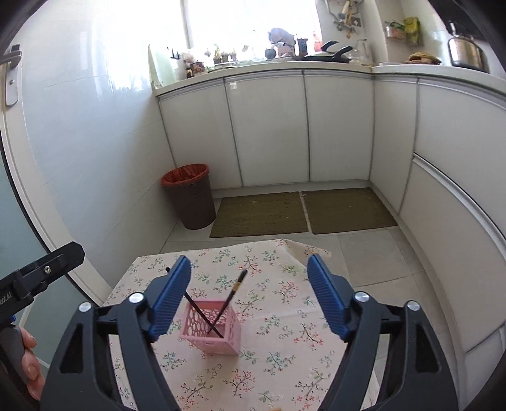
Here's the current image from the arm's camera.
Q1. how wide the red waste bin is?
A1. 0.220 m

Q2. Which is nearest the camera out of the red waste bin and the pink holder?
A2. the pink holder

